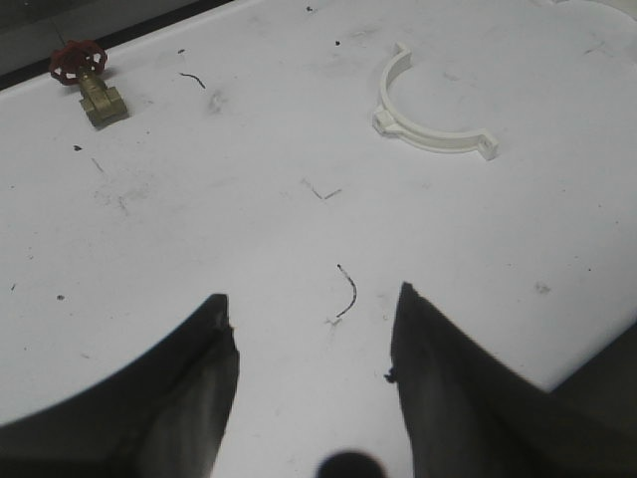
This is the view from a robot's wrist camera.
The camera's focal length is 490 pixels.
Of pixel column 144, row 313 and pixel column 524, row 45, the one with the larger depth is pixel column 524, row 45.
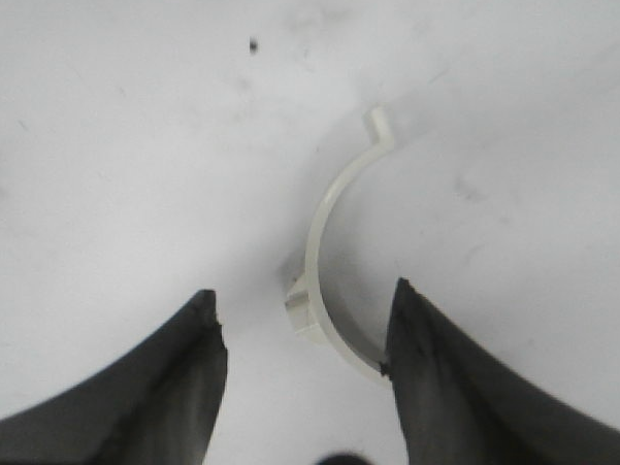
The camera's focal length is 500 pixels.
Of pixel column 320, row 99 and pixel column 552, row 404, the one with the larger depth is pixel column 320, row 99.
